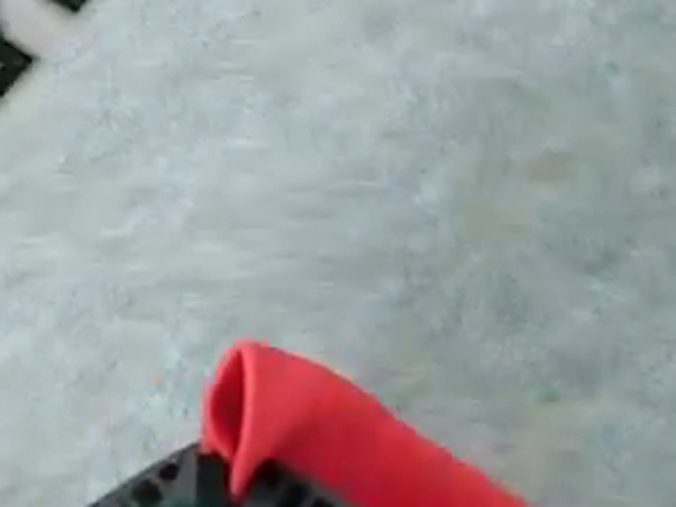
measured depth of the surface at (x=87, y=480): 29.6 cm
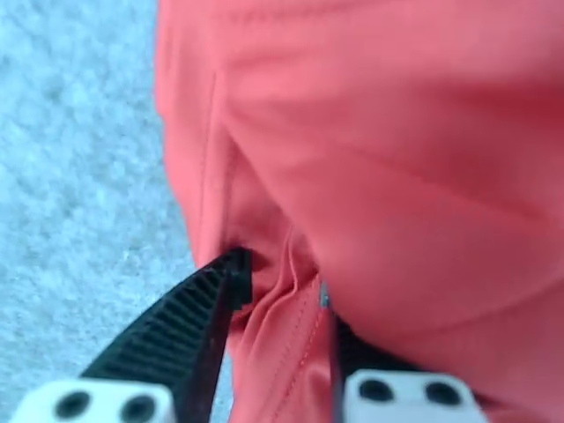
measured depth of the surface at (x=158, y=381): 8.1 cm
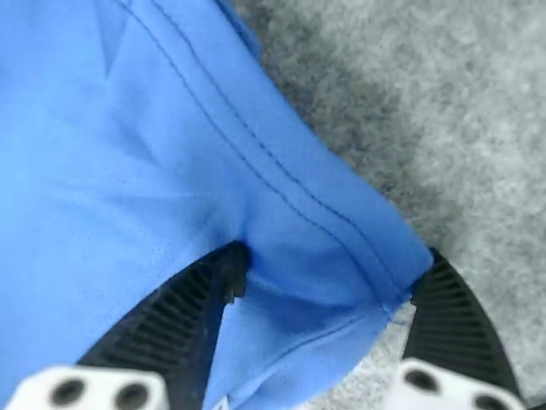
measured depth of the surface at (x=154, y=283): 12.9 cm
